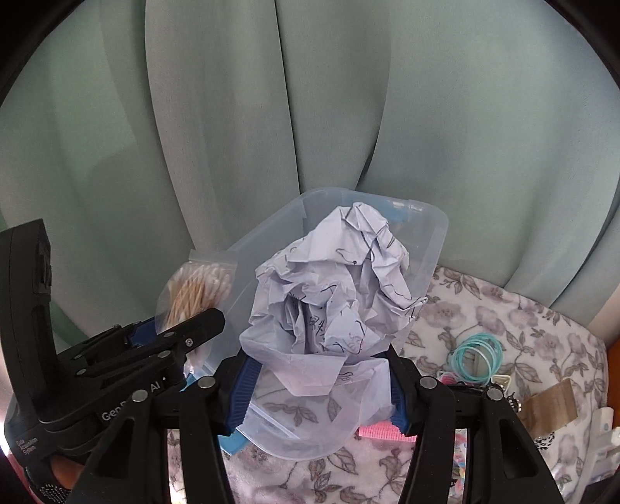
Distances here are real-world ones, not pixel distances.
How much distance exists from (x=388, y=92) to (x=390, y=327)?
0.865 ft

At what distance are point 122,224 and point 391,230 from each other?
1.222 feet

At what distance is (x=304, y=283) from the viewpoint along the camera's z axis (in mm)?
100

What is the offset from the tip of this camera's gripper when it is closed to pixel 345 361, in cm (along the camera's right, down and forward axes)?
(1.2, 0.1, -3.4)

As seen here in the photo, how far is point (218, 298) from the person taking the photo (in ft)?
0.508

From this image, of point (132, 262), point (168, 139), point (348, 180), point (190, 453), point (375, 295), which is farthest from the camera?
point (348, 180)

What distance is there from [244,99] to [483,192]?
1.070 feet

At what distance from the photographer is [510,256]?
11.08 inches

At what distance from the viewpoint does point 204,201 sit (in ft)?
0.815

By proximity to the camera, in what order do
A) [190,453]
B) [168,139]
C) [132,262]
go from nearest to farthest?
[190,453] → [168,139] → [132,262]

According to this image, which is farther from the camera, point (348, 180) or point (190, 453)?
point (348, 180)

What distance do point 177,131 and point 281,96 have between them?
13.9 cm

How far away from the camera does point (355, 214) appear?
0.106 meters

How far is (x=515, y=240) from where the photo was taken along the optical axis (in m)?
0.261

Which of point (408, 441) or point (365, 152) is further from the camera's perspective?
point (365, 152)

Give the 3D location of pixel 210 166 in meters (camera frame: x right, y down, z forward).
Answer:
(-0.126, -0.128, 0.247)

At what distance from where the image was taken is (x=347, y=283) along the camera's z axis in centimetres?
9.9

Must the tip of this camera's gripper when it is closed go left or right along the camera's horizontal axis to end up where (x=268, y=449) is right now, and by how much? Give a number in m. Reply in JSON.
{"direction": "left", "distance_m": 0.027}

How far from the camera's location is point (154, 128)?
0.662 ft

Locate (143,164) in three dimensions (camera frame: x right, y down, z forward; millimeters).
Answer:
(-216, -136, 219)

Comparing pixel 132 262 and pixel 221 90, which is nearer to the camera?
pixel 221 90

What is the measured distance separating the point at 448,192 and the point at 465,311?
0.190m

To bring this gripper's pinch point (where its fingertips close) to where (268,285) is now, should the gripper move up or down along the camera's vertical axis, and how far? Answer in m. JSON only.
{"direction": "up", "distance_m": 0.030}

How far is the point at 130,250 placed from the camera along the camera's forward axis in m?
0.258

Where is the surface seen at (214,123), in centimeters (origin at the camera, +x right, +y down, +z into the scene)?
(-11.9, -17.7, 22.4)

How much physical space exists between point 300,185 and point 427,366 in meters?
0.324

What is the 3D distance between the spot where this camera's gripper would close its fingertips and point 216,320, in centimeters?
7.0
